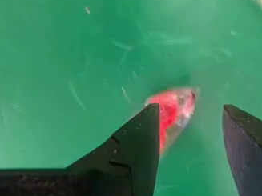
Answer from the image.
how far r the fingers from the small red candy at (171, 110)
Around 1.6 inches.
